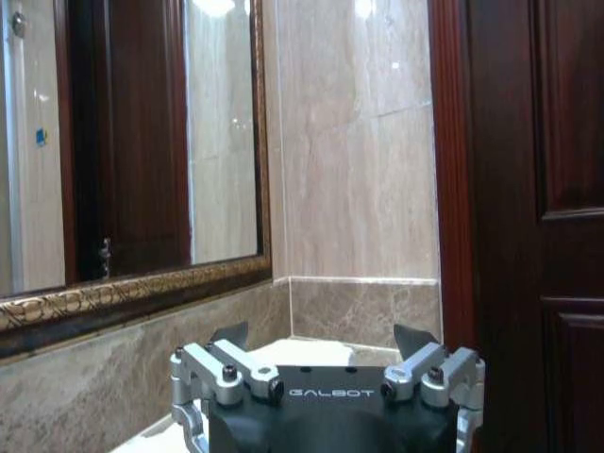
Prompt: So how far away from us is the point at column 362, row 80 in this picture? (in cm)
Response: roughly 71.1 cm

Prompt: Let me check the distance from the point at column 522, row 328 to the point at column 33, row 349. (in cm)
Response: roughly 80.6 cm

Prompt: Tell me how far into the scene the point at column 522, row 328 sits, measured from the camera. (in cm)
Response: roughly 63.4 cm

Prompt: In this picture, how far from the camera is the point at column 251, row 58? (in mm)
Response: roughly 711 mm

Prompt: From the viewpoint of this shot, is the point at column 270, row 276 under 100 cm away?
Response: yes

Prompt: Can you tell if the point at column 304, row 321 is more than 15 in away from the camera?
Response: yes

